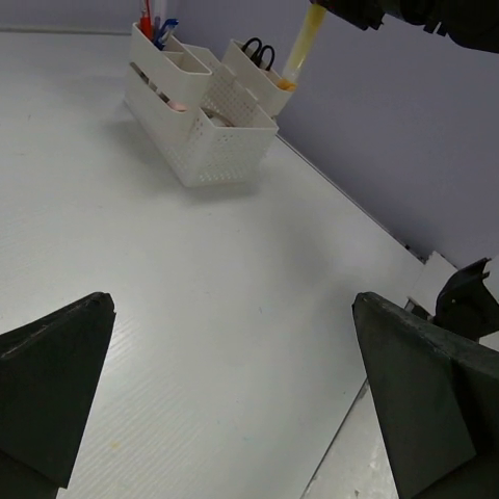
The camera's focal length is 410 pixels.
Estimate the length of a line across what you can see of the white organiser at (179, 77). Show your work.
Real size ≈ 21.9 cm
Edge pixels: (126, 99), (277, 126)
Apparent size = √((277 - 126)² + (126 - 99)²) = 153 px
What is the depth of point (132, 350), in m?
0.362
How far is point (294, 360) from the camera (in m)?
0.441
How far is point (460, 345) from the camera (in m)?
0.091
